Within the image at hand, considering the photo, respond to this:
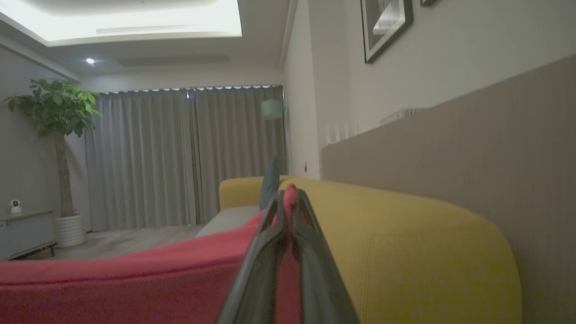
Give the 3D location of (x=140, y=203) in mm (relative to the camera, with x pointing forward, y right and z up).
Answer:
(3317, -2209, -622)

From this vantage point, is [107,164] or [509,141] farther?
[107,164]

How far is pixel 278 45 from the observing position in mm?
3066

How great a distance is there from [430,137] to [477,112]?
140mm

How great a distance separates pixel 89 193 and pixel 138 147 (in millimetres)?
1005

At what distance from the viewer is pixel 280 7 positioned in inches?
92.86

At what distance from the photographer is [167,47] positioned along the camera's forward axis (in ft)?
9.542

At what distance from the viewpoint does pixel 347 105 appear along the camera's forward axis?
5.630 ft

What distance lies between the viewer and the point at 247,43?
295.0 cm

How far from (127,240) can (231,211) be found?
159.9cm

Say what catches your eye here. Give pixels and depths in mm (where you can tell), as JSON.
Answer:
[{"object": "garment", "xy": [130, 280]}, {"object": "potted plant", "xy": [61, 133], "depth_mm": 2626}]

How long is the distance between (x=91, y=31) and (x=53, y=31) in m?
0.415

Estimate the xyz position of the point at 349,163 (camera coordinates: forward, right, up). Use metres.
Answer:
(1.158, 0.311, -0.007)

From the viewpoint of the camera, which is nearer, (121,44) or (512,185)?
(512,185)

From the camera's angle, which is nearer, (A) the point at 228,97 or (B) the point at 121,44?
(B) the point at 121,44

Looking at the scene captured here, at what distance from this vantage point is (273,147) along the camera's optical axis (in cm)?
361.3

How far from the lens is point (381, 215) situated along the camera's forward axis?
0.397 meters

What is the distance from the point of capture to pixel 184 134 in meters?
3.451
